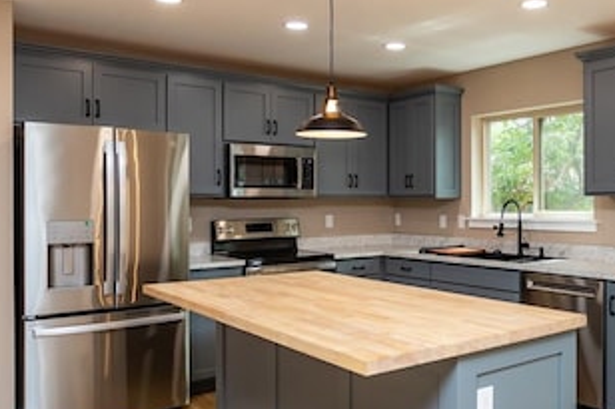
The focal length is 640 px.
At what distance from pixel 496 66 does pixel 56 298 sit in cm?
356

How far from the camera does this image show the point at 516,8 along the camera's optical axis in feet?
11.7

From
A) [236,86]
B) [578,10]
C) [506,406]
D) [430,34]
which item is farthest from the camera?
[236,86]

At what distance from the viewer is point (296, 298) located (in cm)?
272

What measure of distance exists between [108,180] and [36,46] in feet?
3.35

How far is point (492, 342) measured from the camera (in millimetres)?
1858

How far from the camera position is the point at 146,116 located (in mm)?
4644

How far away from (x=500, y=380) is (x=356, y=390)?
569 millimetres

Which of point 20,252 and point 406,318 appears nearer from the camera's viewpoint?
point 406,318

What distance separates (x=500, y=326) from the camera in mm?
1976

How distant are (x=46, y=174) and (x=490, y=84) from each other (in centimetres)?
330

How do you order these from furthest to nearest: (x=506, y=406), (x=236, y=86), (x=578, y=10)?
1. (x=236, y=86)
2. (x=578, y=10)
3. (x=506, y=406)

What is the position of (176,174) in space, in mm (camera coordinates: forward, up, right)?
(4185, 184, -787)

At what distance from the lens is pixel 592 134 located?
12.8ft

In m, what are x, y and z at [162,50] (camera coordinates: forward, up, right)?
(4.95, 1.12, -1.02)

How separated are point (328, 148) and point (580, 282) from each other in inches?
100.0

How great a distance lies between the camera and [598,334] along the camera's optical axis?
3493mm

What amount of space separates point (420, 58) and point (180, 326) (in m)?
2.62

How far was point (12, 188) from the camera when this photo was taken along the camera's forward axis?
151 inches

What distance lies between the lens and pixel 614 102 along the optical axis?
3.75 meters

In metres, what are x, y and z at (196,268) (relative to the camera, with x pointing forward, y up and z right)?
(4.50, -0.43, -0.72)

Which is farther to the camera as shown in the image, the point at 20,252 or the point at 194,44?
the point at 194,44
